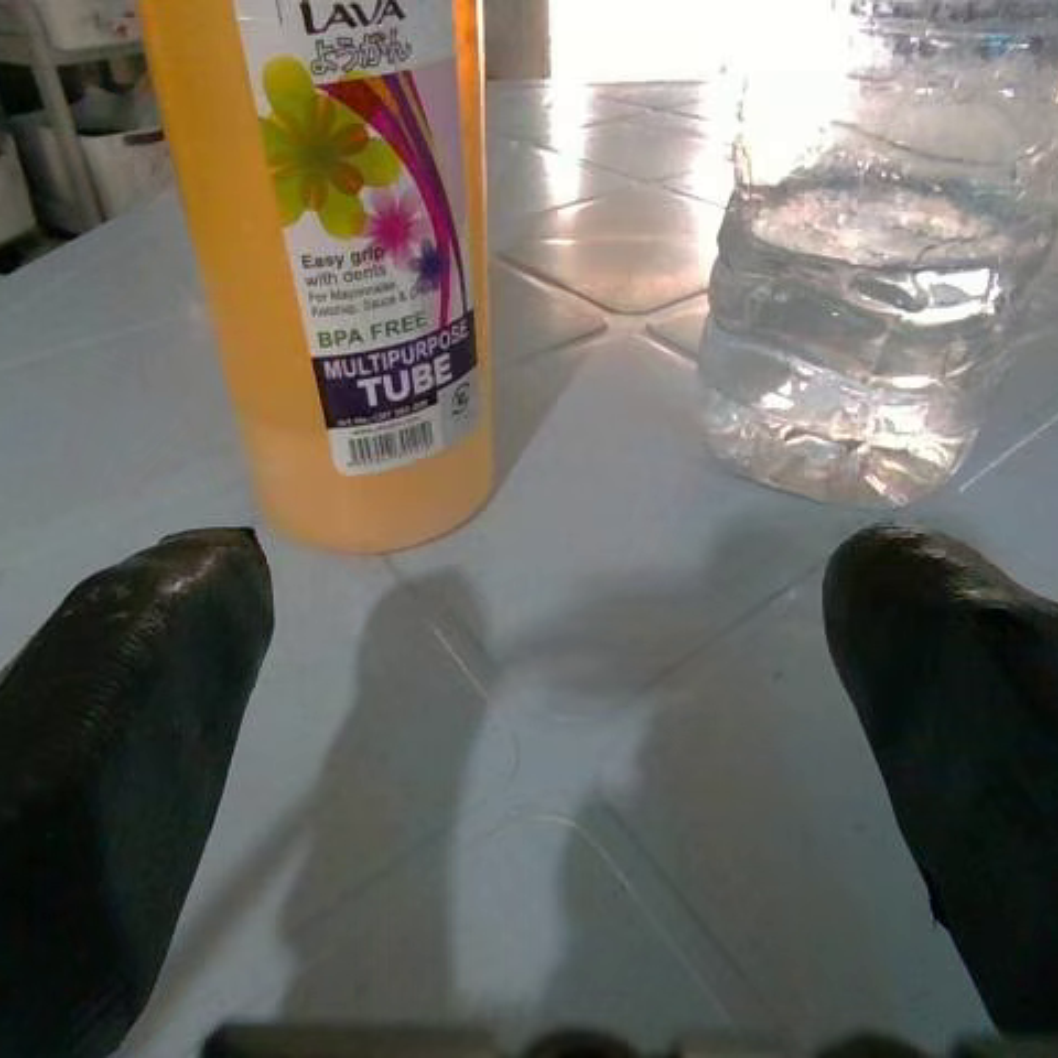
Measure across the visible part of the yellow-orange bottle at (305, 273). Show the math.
True span ≈ 4.8 cm
Edges: (203, 277), (485, 268)
Span in pixels = √((485 − 203)² + (277 − 268)²) = 282 px
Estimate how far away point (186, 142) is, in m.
0.133
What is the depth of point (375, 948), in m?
0.113
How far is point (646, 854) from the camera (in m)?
0.122
